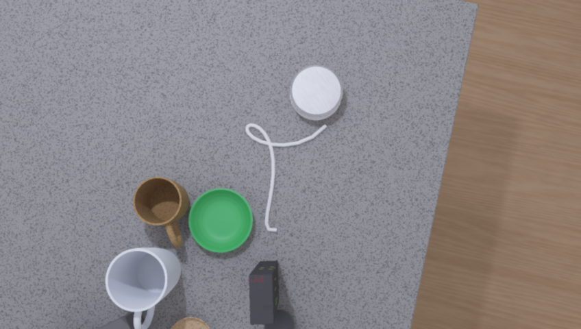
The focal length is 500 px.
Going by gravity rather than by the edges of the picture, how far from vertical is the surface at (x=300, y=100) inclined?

roughly 90 deg

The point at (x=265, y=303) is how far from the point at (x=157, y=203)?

roughly 29.3 centimetres

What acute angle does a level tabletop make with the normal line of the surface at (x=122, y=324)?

roughly 90 deg

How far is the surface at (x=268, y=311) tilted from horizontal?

roughly 0 deg

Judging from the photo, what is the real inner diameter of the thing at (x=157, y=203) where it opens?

roughly 6.7 centimetres

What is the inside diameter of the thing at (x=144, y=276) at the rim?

roughly 8.0 centimetres

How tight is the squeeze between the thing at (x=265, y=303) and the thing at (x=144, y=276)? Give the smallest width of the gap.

roughly 12.0 centimetres

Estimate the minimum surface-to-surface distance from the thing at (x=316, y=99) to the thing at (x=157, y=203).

roughly 21.9 centimetres

